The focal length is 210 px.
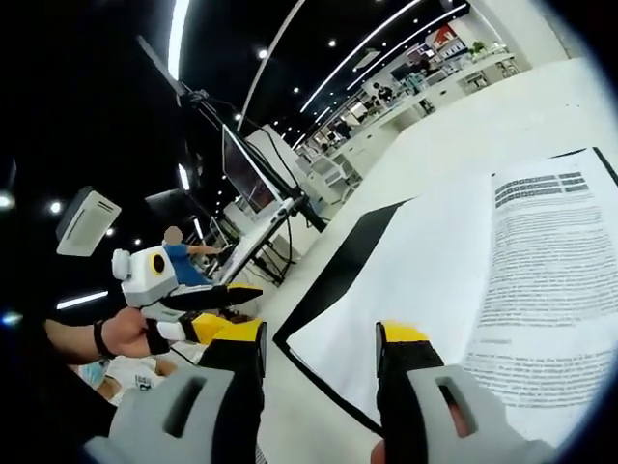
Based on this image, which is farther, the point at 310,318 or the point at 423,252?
the point at 310,318

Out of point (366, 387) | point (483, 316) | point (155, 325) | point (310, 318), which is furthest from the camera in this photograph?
point (310, 318)

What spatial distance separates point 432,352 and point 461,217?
0.19m

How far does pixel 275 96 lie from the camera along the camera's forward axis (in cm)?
370.0

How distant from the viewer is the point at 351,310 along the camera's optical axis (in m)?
0.24

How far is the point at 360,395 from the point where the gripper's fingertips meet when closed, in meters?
0.08

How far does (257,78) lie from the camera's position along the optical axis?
249.4 cm

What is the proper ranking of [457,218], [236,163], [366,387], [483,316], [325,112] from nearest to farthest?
[483,316] < [366,387] < [457,218] < [236,163] < [325,112]

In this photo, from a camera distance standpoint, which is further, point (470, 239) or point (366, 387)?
point (470, 239)

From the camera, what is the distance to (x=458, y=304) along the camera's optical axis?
0.13 metres

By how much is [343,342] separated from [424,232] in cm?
16.8

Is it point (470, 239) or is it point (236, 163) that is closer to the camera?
point (470, 239)

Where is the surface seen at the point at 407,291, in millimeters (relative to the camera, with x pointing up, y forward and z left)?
(-56, 190, -92)

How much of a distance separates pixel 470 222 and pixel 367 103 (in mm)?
5597

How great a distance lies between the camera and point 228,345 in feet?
0.25

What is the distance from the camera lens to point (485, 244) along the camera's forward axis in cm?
14.4

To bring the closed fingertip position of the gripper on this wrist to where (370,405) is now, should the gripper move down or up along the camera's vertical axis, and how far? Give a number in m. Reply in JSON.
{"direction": "down", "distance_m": 0.071}

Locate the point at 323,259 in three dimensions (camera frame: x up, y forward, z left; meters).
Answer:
(-0.047, 0.425, -0.015)

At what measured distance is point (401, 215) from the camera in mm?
322

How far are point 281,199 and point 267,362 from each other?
1.104 ft

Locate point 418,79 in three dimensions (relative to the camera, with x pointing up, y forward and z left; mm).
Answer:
(3867, 3440, -2499)

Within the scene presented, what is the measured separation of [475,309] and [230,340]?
0.538 ft

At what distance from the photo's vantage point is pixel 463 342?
0.10 meters

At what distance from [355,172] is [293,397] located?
3127 millimetres

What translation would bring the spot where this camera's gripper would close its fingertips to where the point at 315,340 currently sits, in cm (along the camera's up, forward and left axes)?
(-7.1, 11.2, 0.6)

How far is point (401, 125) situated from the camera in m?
2.50

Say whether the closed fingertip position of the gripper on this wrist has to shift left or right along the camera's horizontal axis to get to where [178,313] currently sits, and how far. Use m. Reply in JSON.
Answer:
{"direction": "left", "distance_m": 0.151}
